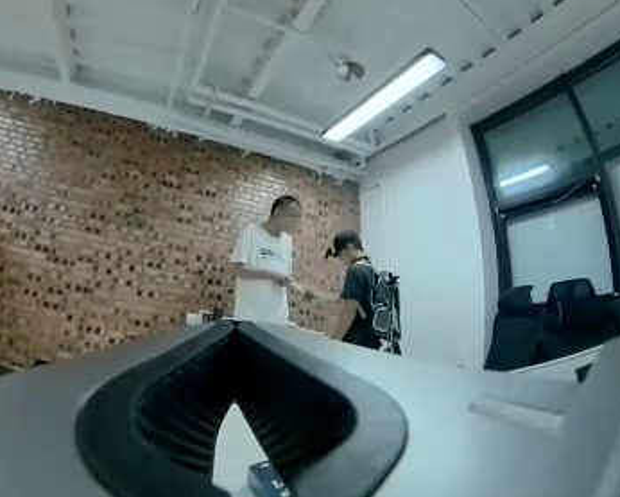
distance from camera to point (215, 20)?
A. 0.63 m B. 2.26 m C. 1.19 m
C.
distance from camera to point (24, 345)?
A. 0.82 m B. 1.27 m C. 0.53 m D. 1.98 m
B.
distance from camera to point (310, 69)?
A. 1.95 m B. 1.17 m
A.
distance from camera to point (266, 70)?
A. 1.75 m B. 0.94 m C. 0.51 m
A.
